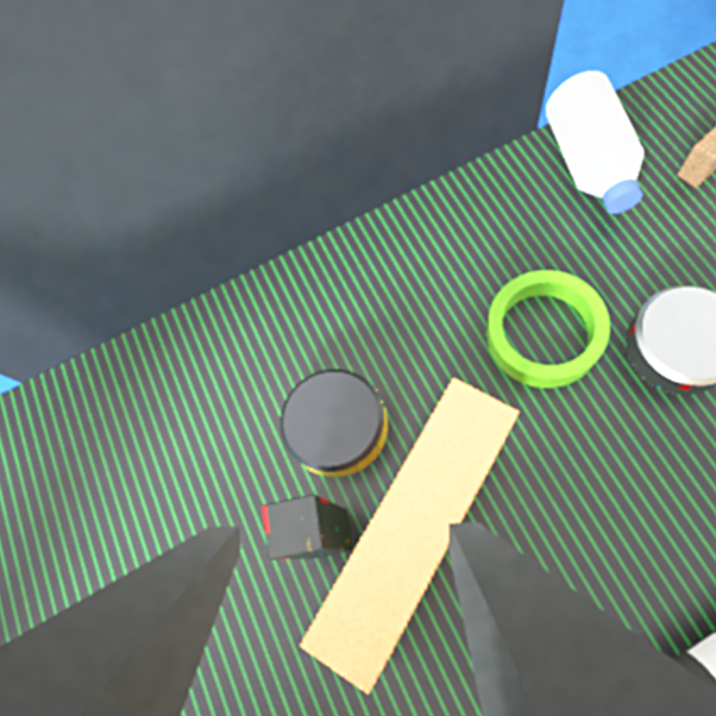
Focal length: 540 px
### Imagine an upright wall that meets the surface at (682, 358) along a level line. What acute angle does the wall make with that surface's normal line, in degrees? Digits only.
0

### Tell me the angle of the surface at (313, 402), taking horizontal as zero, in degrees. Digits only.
0

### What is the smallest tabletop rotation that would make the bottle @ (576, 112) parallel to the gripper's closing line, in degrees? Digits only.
78

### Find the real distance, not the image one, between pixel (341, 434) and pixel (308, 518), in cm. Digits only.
10.7

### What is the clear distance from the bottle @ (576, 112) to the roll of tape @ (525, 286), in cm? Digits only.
7.3

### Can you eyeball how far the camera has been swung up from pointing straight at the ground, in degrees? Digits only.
22

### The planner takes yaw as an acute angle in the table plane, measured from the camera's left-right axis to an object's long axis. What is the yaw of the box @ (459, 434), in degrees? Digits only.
58

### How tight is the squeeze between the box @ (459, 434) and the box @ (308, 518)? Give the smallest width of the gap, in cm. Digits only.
1.6

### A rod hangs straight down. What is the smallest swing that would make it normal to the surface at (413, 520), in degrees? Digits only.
0

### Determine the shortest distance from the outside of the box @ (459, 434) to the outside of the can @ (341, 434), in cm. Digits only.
3.7

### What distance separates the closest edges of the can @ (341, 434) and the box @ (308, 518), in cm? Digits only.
2.6

